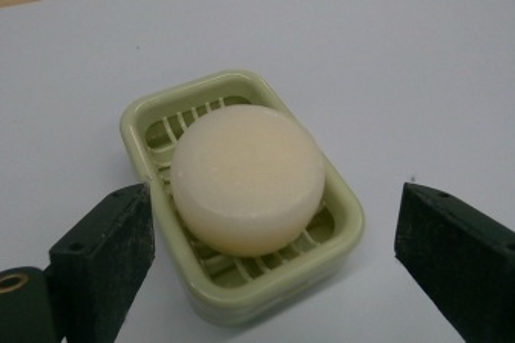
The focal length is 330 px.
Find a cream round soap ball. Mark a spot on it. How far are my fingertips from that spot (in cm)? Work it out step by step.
Where the fingertips would meet: pixel (269, 202), depth ~ 11.2 cm
Cream round soap ball: pixel (247, 163), depth ~ 13.9 cm
Forward = object depth - fingertip depth = 13.9 - 11.2 = 2.7 cm
Right of the fingertips ~ -0.7 cm
Down from the fingertips ~ -1.5 cm
Straight-line distance = sqrt(forward**2 + right**2 + down**2) = sqrt(2.7**2 + (-0.7)**2 + (-1.5)**2) = 3.2 cm
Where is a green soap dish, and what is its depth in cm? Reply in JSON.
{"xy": [242, 291], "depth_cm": 12.7}
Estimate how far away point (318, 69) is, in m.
0.241
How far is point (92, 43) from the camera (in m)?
0.249
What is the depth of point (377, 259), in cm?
16.7
